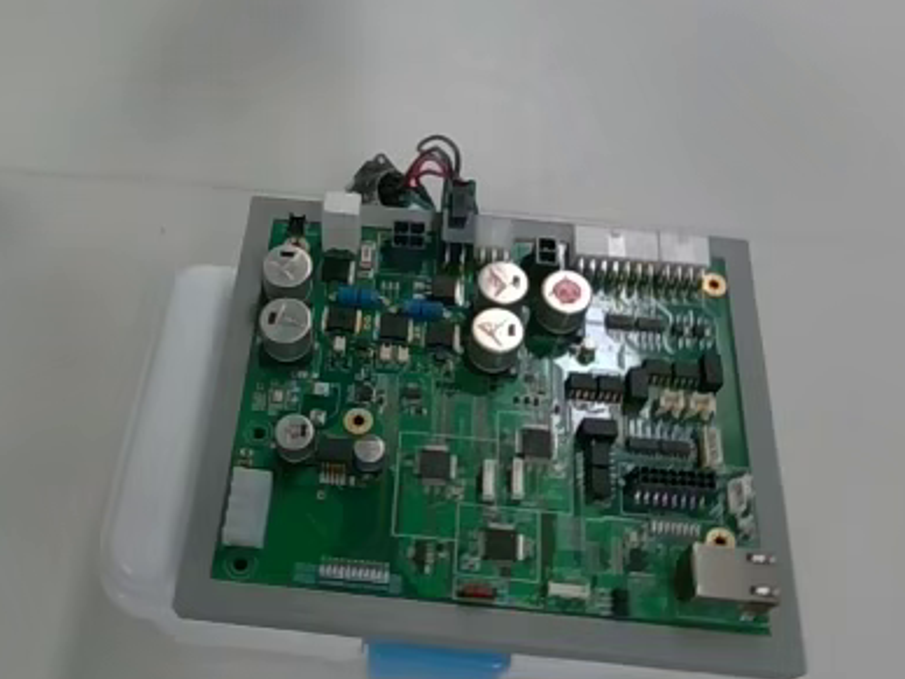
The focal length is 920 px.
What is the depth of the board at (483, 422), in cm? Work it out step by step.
True span ≈ 17.0 cm
Endpoints: (241, 400), (748, 446)
Span in pixels = √((748 − 241)² + (446 − 400)²) = 509 px
Depth = focal length × true span ÷ span in pixels = 920 × 17.0 ÷ 509 = 30.7 cm
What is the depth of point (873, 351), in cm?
49.9
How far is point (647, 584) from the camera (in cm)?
28.2
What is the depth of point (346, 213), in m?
0.325
